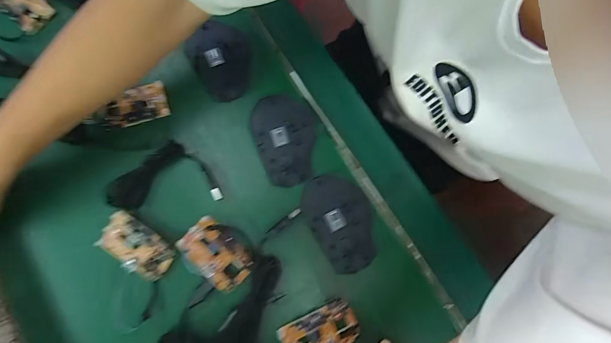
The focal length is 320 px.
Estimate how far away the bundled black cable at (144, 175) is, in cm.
37.0
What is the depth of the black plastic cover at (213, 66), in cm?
40.3
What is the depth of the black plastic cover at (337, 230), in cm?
37.0
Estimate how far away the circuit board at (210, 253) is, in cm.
35.3
